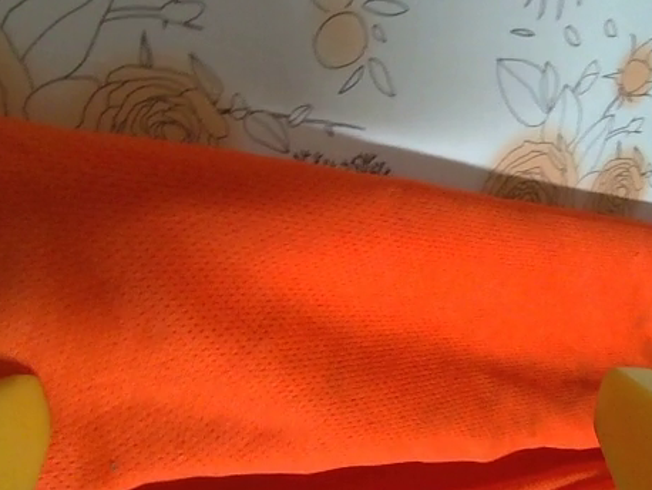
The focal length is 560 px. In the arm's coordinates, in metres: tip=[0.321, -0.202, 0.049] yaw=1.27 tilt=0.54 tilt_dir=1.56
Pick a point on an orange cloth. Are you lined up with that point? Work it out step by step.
Orange cloth: at (238, 318)
Going straight down, the gripper lands at: (274, 345)
Error right in the image: about -0.006 m
Error up in the image: about 0.007 m
Image right, in the arm's axes = (cos(yaw), sin(yaw)) = (cos(1.27), sin(1.27)) = (0.296, 0.955)
Image up, in the arm's axes = (-sin(yaw), cos(yaw)) = (-0.955, 0.296)
Move = error right * image right + error up * image up = -0.006 * (0.296, 0.955) + 0.007 * (-0.955, 0.296) = (-0.008, -0.004) m
New position = tip + move = (0.321, -0.202) + (-0.008, -0.004) = (0.313, -0.206) m
Length of the move = sqrt((-0.008)^2 + (-0.004)^2) = 0.009 m
Lined up (within 0.02 m)? 0.009 < 0.02, so yes
